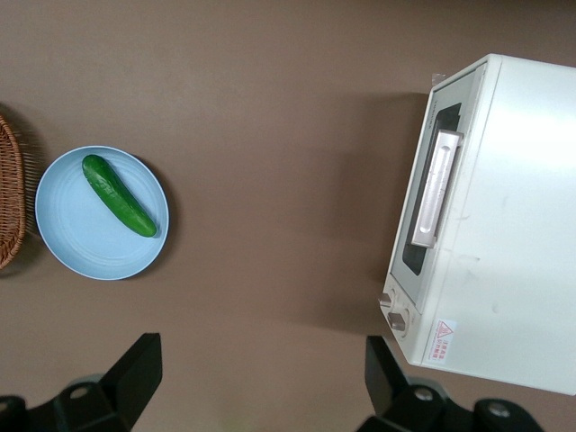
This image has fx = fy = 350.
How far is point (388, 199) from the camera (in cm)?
58.3
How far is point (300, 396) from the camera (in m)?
0.644
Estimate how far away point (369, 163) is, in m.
0.575
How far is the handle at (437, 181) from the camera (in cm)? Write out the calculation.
Real span ~ 13.3 cm
Edge pixels: (421, 245), (451, 130)
Span in pixels = sqrt((451 - 421)**2 + (245 - 130)**2) = 119 px
Distance from the camera = focal length * real span / span in pixels = 350 * 13.3 / 119 = 39.1 cm
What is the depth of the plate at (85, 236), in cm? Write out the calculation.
Real span ~ 22.8 cm
Edge pixels: (102, 146), (102, 279)
Span in pixels = 279 - 146 = 133 px
Distance from the camera = focal length * real span / span in pixels = 350 * 22.8 / 133 = 60.0 cm
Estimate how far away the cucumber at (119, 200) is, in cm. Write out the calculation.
Real span ~ 16.1 cm
Edge pixels: (86, 157), (147, 237)
Span in pixels = sqrt((147 - 86)**2 + (237 - 157)**2) = 101 px
Distance from the camera = focal length * real span / span in pixels = 350 * 16.1 / 101 = 55.8 cm
